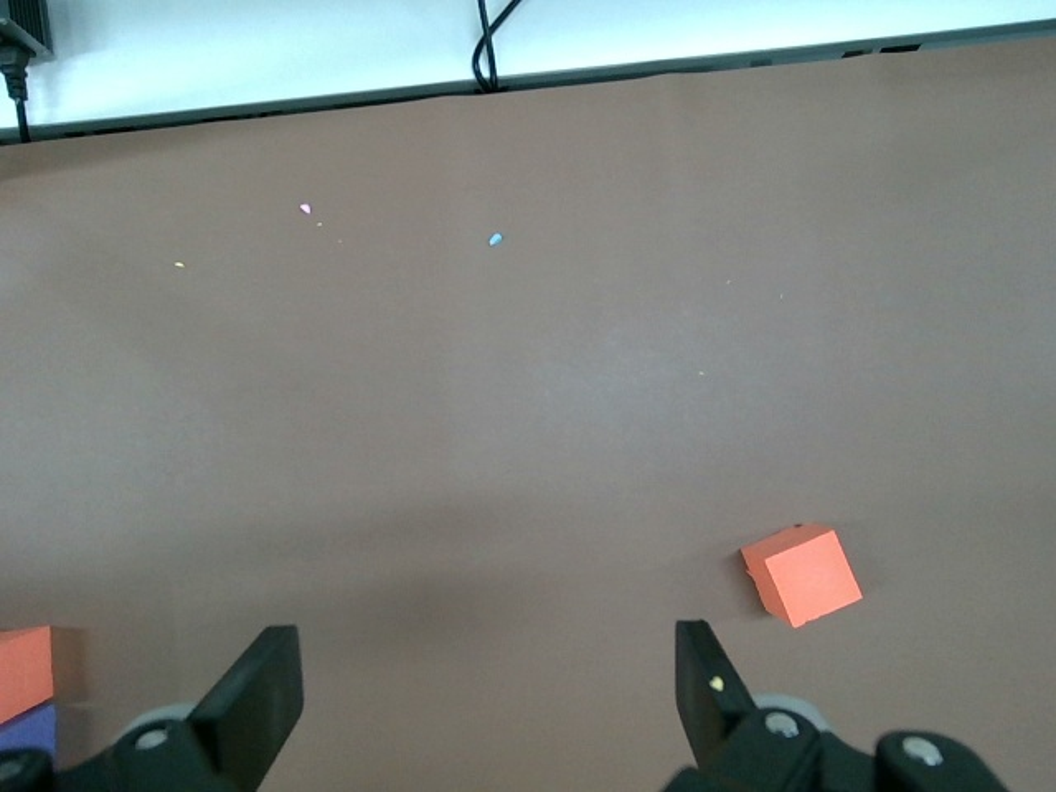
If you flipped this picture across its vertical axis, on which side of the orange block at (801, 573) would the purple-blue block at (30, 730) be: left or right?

right

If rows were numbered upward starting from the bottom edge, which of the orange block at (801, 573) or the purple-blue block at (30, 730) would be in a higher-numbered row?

the orange block

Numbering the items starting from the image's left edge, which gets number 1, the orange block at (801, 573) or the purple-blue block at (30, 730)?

the purple-blue block

